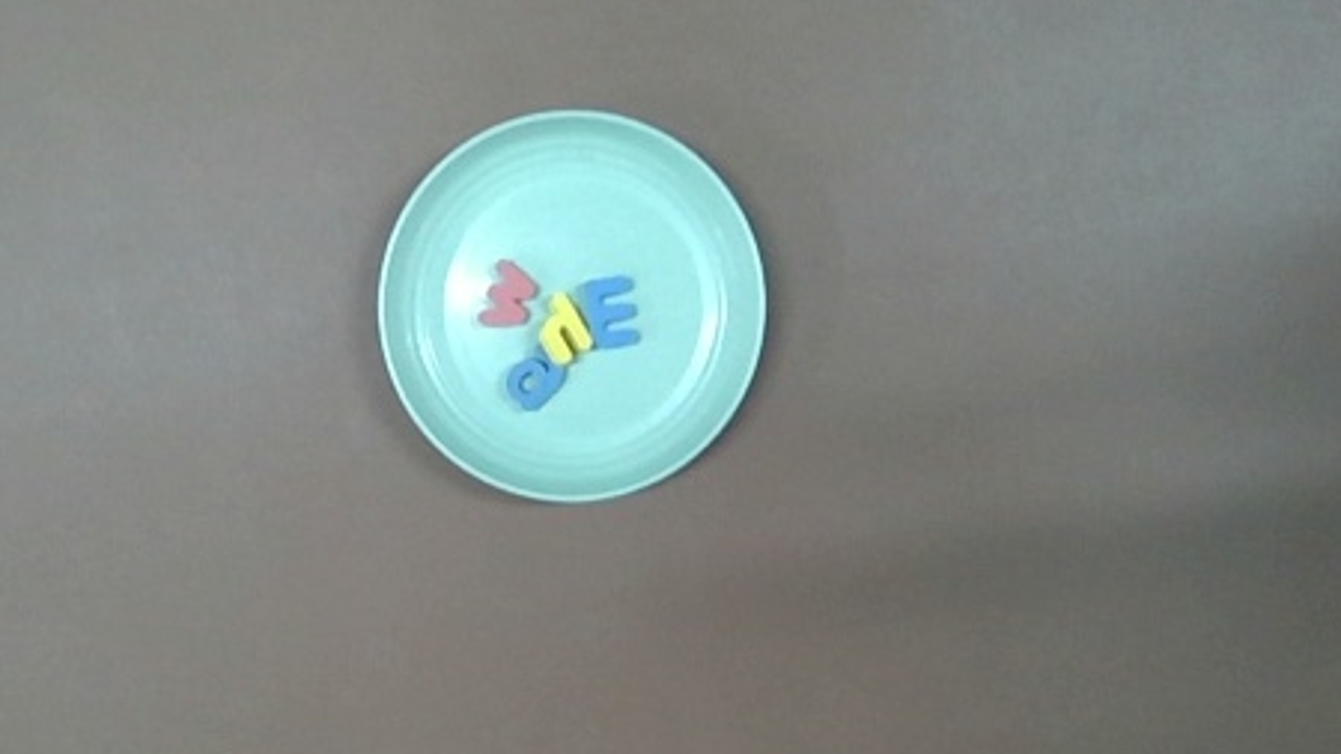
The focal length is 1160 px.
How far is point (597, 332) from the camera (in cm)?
61.6
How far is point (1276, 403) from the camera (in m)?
0.623
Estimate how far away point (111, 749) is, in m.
0.661
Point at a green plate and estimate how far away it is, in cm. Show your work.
Pixel: (561, 222)
Opposite edges: (572, 111), (572, 502)
Apparent span = 502 - 111 = 391 px
Real span: about 20.1 cm
Distance from the camera = focal length * real span / apparent span = 1160 * 20.1 / 391 = 59.6 cm
